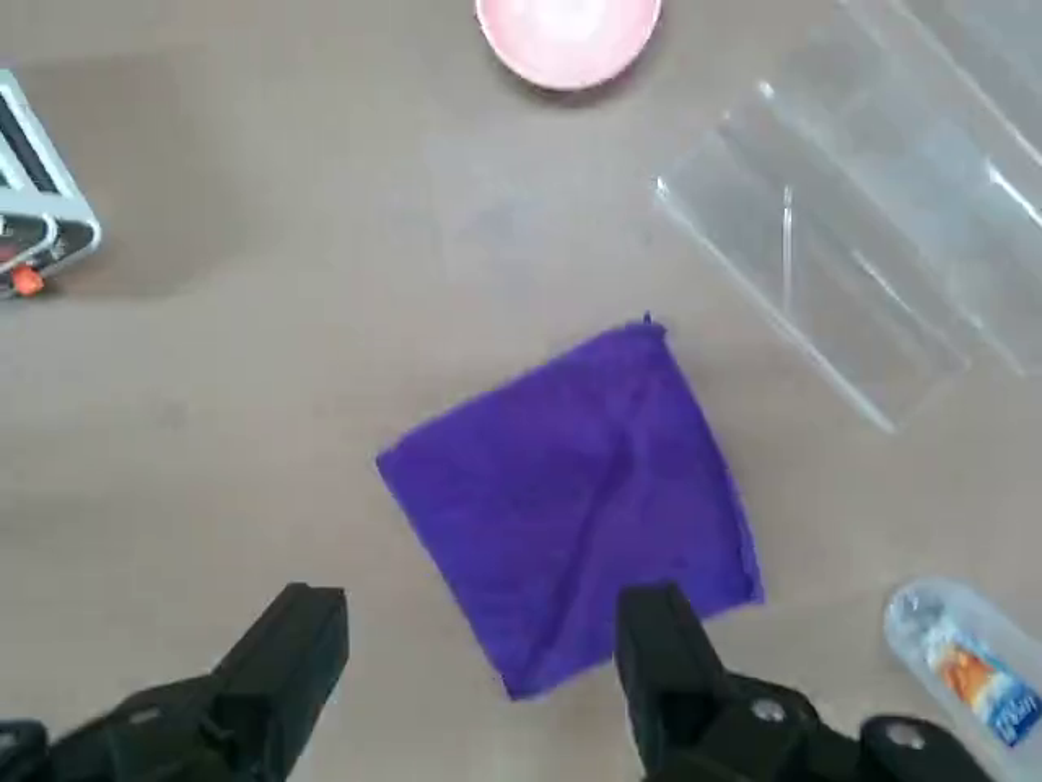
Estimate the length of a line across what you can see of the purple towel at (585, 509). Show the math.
True size ≈ 28.0 cm
Opposite edges: (443, 575), (719, 449)
Size in the image = √((719 - 443)² + (575 - 449)²) = 303 px
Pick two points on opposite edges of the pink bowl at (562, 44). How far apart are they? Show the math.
True size ≈ 11.3 cm
Opposite edges: (492, 45), (643, 45)
Size in the image = 643 - 492 = 151 px
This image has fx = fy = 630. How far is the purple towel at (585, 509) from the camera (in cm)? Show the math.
Depth = focal length · true size / size in the image = 630 · 28.0 / 303 = 58.2 cm
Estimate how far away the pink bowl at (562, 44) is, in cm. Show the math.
Depth = focal length · true size / size in the image = 630 · 11.3 / 151 = 47.1 cm
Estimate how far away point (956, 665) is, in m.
0.486
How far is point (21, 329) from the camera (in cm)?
56.9
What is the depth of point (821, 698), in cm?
60.2
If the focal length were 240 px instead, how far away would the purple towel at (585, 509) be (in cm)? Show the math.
Depth = focal length · true size / size in the image = 240 · 28.0 / 303 = 22.2 cm
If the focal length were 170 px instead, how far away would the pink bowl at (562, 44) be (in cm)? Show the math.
Depth = focal length · true size / size in the image = 170 · 11.3 / 151 = 12.7 cm
